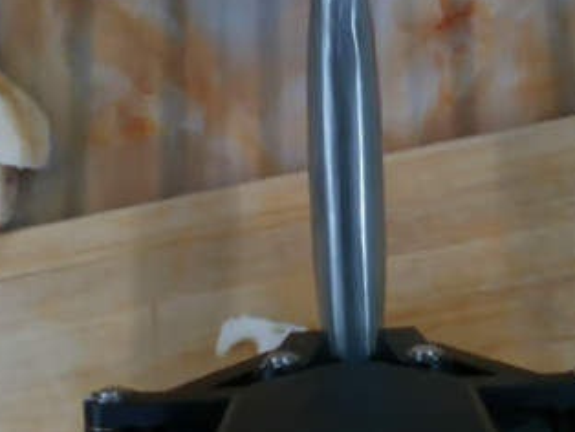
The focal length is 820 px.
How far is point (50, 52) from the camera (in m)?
0.354
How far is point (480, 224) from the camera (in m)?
0.309
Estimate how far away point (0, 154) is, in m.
0.316
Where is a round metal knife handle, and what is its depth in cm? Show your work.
Position in the image: (343, 64)
Endpoints: (311, 168), (382, 166)
Size in the image = sqrt((382 - 311)^2 + (168 - 166)^2) = 71 px
True size: about 1.4 cm
Depth = focal length * true size / size in the image = 820 * 1.4 / 71 = 16.2 cm
